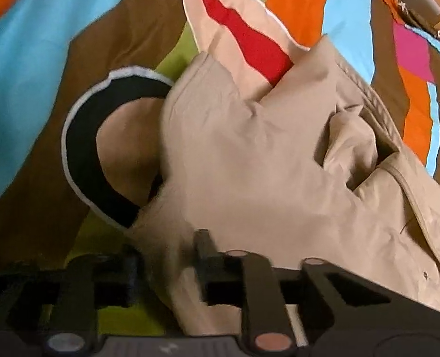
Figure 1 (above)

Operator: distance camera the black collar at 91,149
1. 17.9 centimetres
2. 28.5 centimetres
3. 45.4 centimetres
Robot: 1.
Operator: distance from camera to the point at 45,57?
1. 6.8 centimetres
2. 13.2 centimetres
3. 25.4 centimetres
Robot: 2.
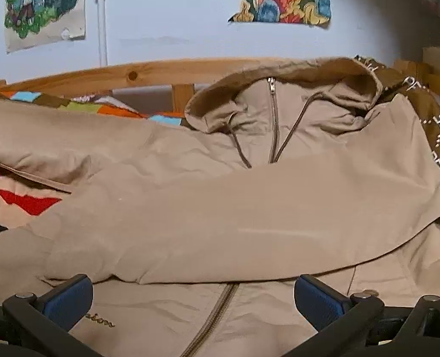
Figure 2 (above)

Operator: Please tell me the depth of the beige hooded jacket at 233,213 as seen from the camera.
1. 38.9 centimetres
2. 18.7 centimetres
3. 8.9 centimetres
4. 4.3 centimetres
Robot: 1.
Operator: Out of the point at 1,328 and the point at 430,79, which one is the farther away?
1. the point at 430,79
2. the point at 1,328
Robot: 1.
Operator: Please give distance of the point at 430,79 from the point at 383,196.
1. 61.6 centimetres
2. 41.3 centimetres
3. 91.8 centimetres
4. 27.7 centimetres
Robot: 2.
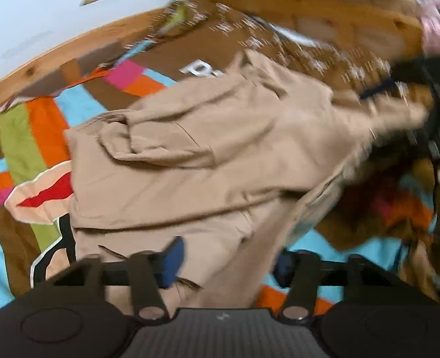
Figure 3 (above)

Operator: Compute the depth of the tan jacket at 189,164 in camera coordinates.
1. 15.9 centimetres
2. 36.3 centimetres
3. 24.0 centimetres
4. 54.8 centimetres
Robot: 2.
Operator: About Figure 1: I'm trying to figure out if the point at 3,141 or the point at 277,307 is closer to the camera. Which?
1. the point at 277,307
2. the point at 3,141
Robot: 1.
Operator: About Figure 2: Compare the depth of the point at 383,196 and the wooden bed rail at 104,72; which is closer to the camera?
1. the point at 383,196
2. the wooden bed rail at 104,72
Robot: 1.
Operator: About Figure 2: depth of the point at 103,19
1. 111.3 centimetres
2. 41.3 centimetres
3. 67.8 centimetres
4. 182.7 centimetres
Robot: 3.
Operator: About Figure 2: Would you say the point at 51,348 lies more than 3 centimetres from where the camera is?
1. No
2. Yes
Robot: 2.
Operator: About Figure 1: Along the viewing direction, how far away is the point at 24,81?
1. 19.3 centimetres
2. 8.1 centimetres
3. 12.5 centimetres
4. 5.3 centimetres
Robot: 3.
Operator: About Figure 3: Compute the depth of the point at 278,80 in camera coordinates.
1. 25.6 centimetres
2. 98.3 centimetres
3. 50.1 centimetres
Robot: 3.
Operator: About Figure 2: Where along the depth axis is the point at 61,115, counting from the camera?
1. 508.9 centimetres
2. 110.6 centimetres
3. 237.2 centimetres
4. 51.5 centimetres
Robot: 4.
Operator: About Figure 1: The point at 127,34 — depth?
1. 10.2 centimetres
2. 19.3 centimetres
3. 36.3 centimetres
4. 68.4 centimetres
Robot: 2.
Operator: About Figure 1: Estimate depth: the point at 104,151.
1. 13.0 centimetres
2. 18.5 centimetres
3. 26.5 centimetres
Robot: 2.
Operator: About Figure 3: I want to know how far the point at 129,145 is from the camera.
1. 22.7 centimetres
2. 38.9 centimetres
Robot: 2.
